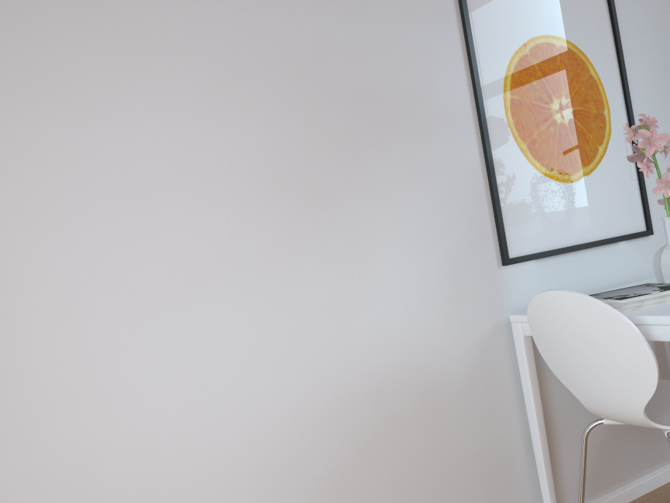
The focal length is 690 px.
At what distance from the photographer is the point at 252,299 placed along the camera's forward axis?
1861 millimetres

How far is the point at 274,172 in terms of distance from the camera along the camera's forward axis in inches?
75.7

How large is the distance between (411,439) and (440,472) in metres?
0.16

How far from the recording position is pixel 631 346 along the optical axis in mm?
1797

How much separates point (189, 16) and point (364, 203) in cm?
72

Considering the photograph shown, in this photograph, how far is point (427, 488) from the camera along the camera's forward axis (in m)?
2.10

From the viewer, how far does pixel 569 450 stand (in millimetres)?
2410

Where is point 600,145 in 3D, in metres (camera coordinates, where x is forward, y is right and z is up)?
(2.60, 1.01, 0.40)

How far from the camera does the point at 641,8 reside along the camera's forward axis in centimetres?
281

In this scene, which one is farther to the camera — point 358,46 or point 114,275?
point 358,46

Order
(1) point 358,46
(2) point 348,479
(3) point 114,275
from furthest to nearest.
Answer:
(1) point 358,46 > (2) point 348,479 > (3) point 114,275

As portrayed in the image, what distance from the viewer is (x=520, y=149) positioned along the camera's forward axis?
2.39 m

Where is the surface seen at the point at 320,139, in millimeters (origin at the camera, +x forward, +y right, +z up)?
(2006, -42, 328)

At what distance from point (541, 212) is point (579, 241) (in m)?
0.21

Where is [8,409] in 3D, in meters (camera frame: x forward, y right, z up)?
(1.55, -0.74, -0.36)

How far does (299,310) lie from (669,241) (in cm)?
119

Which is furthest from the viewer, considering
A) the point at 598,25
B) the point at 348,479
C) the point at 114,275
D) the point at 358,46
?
the point at 598,25

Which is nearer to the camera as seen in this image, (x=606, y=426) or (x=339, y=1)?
(x=339, y=1)

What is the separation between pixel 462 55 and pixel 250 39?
2.55ft

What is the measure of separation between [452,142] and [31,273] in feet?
4.41

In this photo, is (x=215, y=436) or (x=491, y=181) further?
(x=491, y=181)

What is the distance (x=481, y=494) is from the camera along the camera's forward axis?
7.22ft

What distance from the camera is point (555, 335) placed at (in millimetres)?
2014
